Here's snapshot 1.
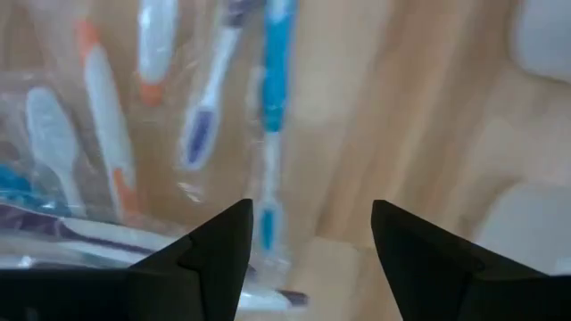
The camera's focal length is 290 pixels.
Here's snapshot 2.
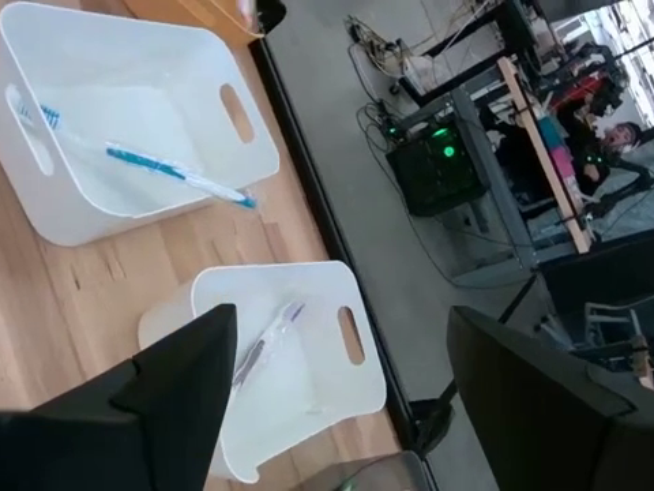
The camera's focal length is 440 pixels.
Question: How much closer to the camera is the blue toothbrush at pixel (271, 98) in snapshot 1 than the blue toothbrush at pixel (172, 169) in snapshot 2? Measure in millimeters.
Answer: 199 millimeters

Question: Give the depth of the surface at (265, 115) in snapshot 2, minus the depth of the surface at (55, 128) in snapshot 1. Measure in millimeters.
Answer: 430 millimeters

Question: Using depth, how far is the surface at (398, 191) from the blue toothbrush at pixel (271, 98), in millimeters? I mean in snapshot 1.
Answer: 94 millimeters

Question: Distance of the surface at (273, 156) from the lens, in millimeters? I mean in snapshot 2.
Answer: 395 millimeters

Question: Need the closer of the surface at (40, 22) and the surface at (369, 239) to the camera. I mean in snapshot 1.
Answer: The surface at (40, 22)

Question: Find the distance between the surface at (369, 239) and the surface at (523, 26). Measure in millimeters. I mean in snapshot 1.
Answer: 146 millimeters

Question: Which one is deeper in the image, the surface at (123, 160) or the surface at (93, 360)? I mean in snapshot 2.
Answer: The surface at (123, 160)

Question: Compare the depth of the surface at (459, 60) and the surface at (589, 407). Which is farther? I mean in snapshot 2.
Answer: The surface at (459, 60)

